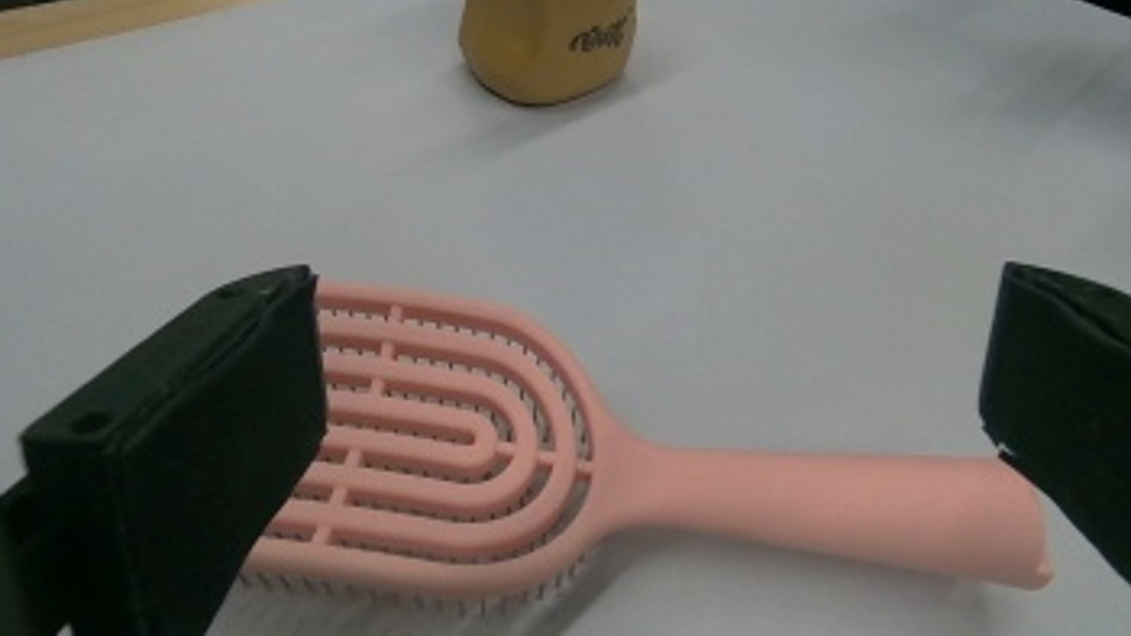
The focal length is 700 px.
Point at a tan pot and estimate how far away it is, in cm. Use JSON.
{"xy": [547, 24], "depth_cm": 30.2}
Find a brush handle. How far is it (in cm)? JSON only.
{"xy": [929, 514], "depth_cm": 16.6}
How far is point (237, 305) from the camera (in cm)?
7.7
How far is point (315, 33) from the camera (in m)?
0.36
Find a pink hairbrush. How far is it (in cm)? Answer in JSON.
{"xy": [479, 472], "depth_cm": 16.4}
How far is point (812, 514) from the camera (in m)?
0.17
